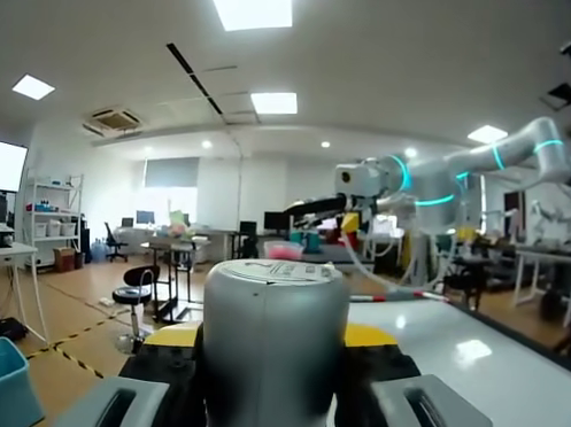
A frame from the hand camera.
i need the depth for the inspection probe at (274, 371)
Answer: Maybe 6.5 cm.
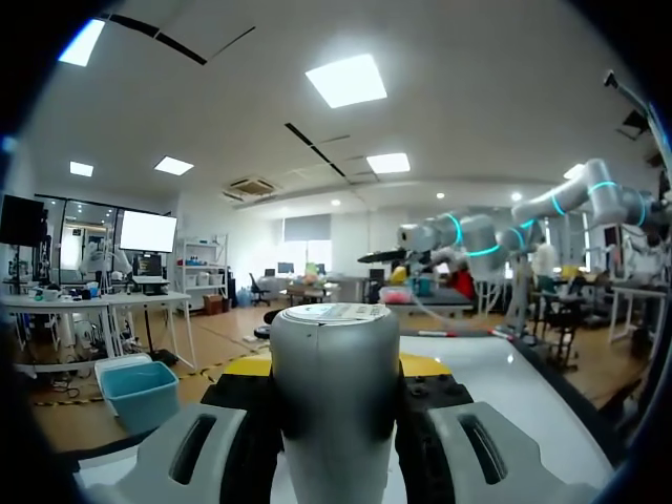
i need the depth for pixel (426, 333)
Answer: Maybe 73.6 cm.
